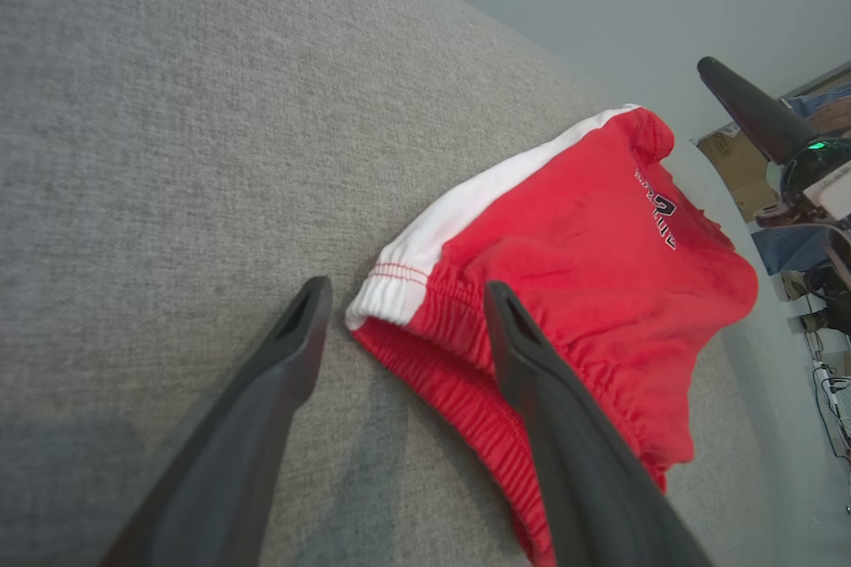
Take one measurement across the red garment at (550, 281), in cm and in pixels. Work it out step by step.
Actual size ~ 14.7 cm
Edges: (469, 179), (690, 458)
Apparent size = sqrt((690 - 469)**2 + (458 - 179)**2) = 356 px
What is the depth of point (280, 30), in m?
0.137
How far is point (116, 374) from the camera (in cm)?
8.0
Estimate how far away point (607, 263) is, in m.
0.180
